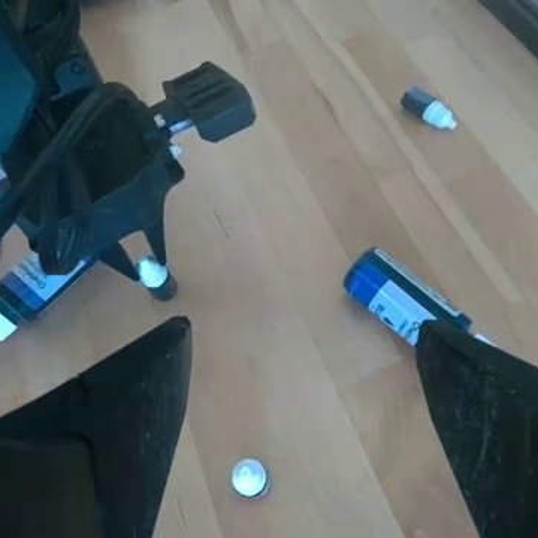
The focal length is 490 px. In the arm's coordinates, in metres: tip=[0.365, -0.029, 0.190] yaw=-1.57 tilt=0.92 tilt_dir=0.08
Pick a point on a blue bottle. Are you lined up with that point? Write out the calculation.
Blue bottle: at (396, 304)
Where the gripper would land if lowered straight down: (311, 484)
Gap right in the image ≈ 0.056 m
Gap up in the image ≈ 0.095 m
Image right, in the arm's axes = (cos(yaw), sin(yaw)) = (cos(-1.57), sin(-1.57)) = (0.001, -1.000)
Image up, in the arm's axes = (-sin(yaw), cos(yaw)) = (1.000, 0.001)
Move = gap right × image right + gap up × image up = 0.056 × (0.001, -1.000) + 0.095 × (1.000, 0.001) = (0.095, -0.056) m
Target = tip + move = (0.365, -0.029) + (0.095, -0.056) = (0.460, -0.085) m
Distance to move = √(0.095² + (-0.056)²) = 0.110 m
Lined up (within 0.02 m)? 0.110 ≥ 0.02, so no
